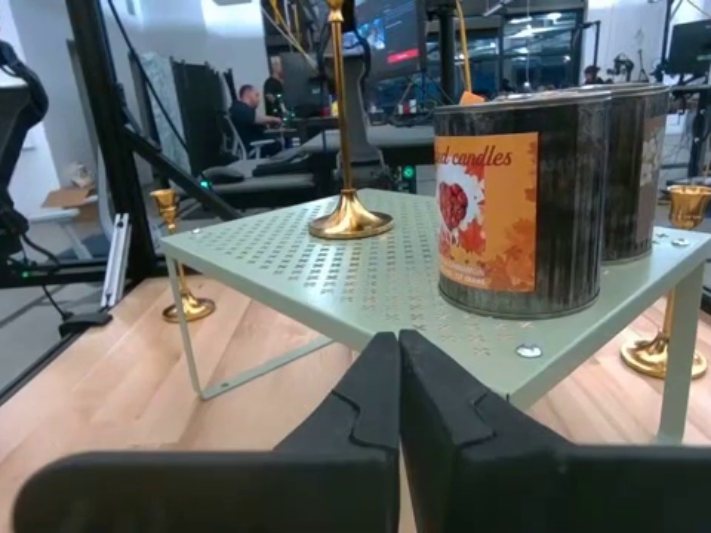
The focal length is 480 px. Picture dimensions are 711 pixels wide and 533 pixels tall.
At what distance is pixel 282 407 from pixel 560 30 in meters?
4.129

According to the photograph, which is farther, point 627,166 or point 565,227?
point 627,166

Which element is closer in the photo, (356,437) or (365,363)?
(356,437)

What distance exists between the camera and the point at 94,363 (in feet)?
1.685

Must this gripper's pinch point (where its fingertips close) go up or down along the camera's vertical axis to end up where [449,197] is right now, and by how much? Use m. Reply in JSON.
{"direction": "up", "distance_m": 0.050}

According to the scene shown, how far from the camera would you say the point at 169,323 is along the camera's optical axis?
23.55 inches

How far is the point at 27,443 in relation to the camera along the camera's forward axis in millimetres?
392

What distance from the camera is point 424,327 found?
206 mm

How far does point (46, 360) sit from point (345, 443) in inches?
23.14

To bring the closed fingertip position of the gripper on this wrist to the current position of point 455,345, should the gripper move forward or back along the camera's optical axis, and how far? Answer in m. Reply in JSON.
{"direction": "forward", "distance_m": 0.080}

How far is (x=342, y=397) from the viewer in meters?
0.073

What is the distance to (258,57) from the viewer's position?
4118 millimetres

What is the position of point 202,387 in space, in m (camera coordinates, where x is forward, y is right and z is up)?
(0.453, -0.145, -0.114)

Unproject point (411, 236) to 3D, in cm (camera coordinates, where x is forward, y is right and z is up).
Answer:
(34.3, 3.9, 2.1)

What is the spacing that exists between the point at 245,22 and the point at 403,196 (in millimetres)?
4140

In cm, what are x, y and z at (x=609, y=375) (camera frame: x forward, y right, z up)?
(42.6, 22.6, -9.7)

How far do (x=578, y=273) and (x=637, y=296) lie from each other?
4.1 cm

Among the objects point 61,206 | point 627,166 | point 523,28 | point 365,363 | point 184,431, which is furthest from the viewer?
point 61,206

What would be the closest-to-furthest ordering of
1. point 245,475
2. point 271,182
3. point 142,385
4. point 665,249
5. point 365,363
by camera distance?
point 245,475 < point 365,363 < point 665,249 < point 142,385 < point 271,182

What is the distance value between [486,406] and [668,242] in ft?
0.909

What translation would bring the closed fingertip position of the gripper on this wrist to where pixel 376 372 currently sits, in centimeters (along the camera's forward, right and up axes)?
(-2.6, -0.7, 0.1)

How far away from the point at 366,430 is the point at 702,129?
481.6 cm

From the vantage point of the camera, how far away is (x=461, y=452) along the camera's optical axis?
0.061m

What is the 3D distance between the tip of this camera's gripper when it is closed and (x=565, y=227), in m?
0.116

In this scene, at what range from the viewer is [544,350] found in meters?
0.180

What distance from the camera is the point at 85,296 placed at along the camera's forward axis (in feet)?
2.405

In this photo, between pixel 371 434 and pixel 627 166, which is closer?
pixel 371 434
